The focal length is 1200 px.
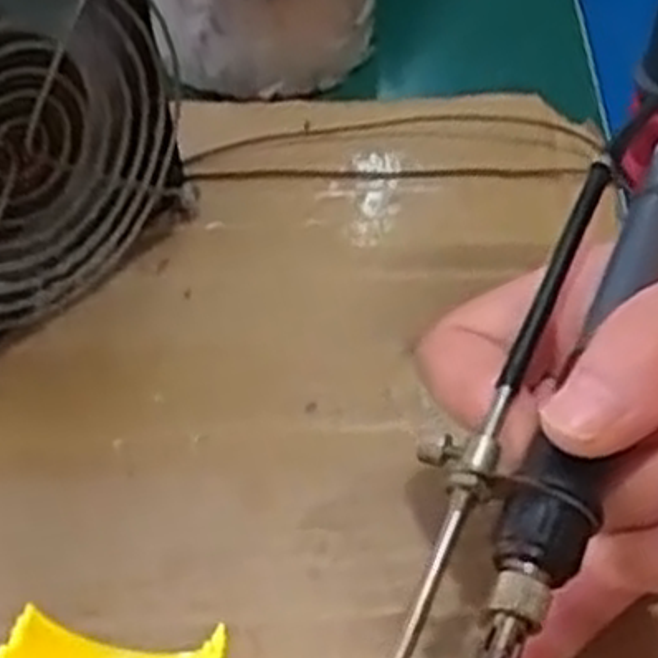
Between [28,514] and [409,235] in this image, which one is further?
[409,235]

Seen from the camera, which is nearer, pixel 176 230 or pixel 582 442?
pixel 582 442

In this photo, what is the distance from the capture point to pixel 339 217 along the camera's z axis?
42.4 cm

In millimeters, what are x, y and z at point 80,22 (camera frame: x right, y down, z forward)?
(-67, -83, 348)

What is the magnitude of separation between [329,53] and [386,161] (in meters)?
0.060

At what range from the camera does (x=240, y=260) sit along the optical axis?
0.409 meters

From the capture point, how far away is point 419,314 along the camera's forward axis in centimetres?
39.0

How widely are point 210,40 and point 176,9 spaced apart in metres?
0.016

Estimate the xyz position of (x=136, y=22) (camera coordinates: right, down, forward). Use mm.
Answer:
(-55, -88, 365)

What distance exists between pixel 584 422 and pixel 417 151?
215 mm

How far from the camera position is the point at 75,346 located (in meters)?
0.386

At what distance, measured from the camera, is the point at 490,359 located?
0.281 meters

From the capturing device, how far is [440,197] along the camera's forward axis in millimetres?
426

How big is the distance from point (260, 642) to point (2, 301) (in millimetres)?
137

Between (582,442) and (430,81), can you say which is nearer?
(582,442)

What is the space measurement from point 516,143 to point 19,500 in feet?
0.705

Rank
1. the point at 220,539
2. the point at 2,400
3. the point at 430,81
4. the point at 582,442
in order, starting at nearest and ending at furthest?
the point at 582,442 → the point at 220,539 → the point at 2,400 → the point at 430,81

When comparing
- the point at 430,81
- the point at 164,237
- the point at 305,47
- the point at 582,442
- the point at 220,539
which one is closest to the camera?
the point at 582,442

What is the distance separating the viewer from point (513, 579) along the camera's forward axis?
23.7 cm

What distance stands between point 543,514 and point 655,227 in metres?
0.085

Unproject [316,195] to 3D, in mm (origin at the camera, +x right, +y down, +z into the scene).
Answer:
(-4, -46, 431)

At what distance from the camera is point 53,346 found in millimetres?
387

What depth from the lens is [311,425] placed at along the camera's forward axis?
361mm
